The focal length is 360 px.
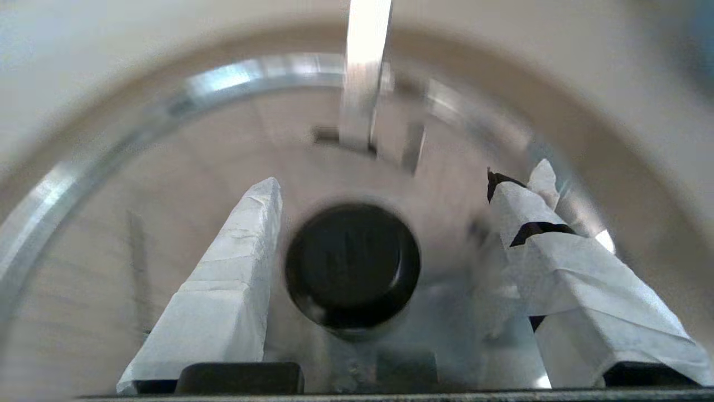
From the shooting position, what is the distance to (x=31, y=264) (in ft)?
0.481

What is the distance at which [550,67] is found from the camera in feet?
0.538

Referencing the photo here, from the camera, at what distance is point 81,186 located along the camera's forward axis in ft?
0.526

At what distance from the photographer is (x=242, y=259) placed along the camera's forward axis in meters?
0.083

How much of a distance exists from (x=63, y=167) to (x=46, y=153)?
1.4 cm

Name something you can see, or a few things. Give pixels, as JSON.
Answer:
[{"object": "knob", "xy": [352, 263]}]

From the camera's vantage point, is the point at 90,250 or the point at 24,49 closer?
the point at 90,250

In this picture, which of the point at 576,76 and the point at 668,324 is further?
the point at 576,76

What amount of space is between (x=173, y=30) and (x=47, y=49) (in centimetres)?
7.3

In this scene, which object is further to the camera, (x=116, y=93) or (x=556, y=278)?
(x=116, y=93)

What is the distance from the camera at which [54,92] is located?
18.6cm

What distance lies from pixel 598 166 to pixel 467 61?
0.244 ft

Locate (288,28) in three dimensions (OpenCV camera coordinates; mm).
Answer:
(-37, -91, 188)

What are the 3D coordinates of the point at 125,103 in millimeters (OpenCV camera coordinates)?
(-113, -48, 173)

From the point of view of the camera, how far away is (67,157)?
162 mm

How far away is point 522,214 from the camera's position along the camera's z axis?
3.78 inches

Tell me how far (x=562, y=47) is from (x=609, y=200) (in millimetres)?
78

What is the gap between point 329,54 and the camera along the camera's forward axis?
0.174m
